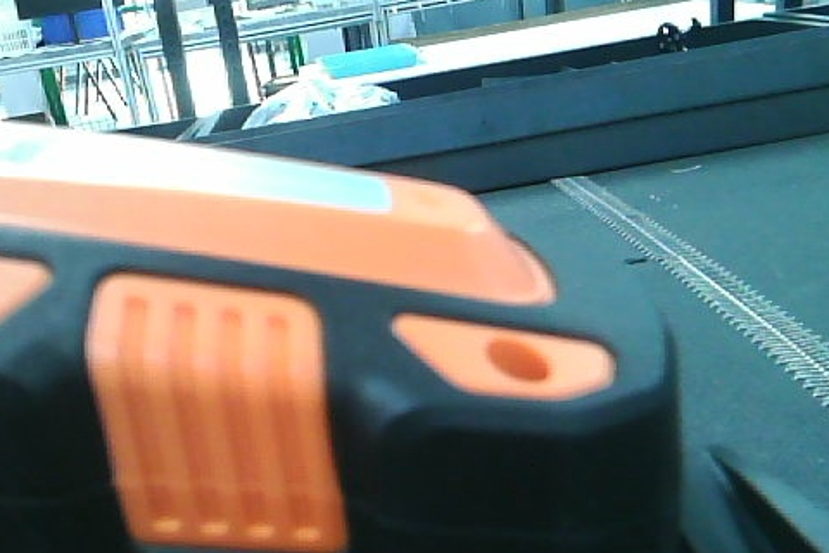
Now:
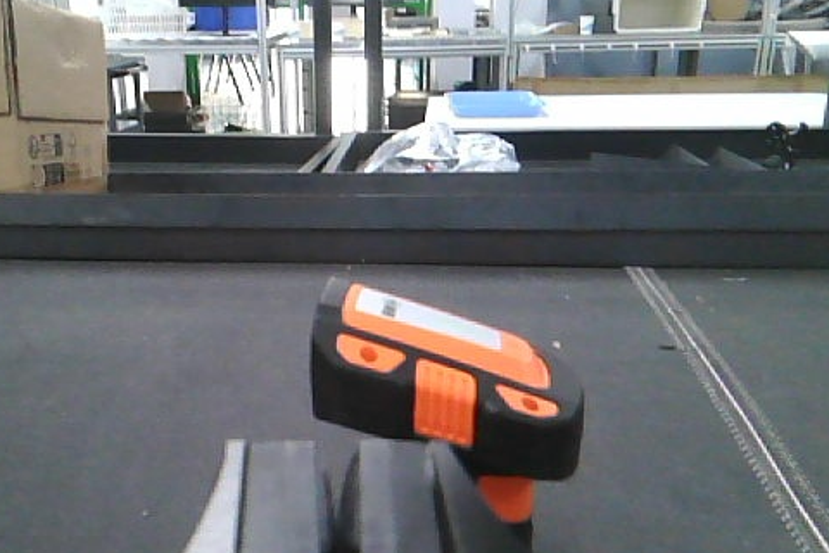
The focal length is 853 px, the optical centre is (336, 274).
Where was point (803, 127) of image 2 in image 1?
[696, 23]
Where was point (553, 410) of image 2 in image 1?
[598, 367]
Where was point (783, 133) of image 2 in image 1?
[675, 34]
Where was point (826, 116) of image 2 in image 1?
[712, 15]
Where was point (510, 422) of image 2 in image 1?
[465, 437]
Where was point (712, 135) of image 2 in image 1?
[602, 51]
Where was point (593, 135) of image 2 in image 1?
[478, 71]
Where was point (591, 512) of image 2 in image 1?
hidden
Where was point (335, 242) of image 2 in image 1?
hidden
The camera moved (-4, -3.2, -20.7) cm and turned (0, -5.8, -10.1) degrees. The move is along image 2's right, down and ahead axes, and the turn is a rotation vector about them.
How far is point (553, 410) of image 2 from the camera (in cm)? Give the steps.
Same point in image 1: (598, 367)
Lens distortion: small
Without the rotation = (598, 367) rotated by (0, 5.8, 10.1) degrees = (674, 424)
Disparity in x = 674 − 553 = 121 px
Pixels from centre = 674 − 336 = 338 px
Depth = (focal length × move right − pixels from centre × move ahead) / disparity = (853 × (-4) − 338 × (-20.7)) / 121 = (-3412 − (-6996.6)) / 121 = 3584.6 / 121 = 29.6 cm
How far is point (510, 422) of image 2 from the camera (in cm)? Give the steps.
Same point in image 1: (465, 437)
Lens distortion: small
Without the rotation = (465, 437) rotated by (0, 5.8, 10.1) degrees = (523, 468)
Disparity in y = 468 − 422 = 46 px
Pixels from centre = 468 − 274 = 194 px
Depth = (focal length × move down − pixels from centre × move ahead) / disparity = (853 × (-3.2) − 194 × (-20.7)) / 46 = (-2729.6 − (-4015.8)) / 46 = 1286.2 / 46 = 28.0 cm
